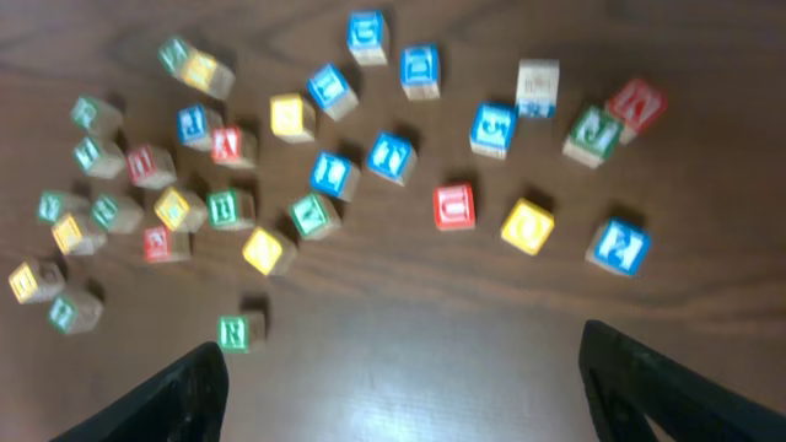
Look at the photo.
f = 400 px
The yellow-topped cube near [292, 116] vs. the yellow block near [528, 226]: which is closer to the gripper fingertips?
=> the yellow block
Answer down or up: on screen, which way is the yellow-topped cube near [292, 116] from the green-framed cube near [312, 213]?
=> up
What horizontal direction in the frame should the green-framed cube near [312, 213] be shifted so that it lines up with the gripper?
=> right
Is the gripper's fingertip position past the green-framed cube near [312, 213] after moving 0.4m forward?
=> yes
